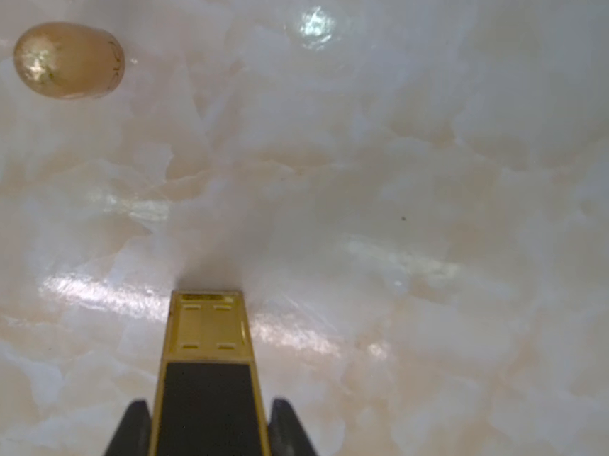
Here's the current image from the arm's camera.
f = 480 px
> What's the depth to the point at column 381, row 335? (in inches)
6.3 inches
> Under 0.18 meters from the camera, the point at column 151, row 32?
yes
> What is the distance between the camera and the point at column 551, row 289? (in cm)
16.3 centimeters
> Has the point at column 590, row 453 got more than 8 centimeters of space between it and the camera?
yes
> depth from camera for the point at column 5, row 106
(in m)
0.128 meters
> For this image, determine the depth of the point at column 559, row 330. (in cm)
16.6 centimeters
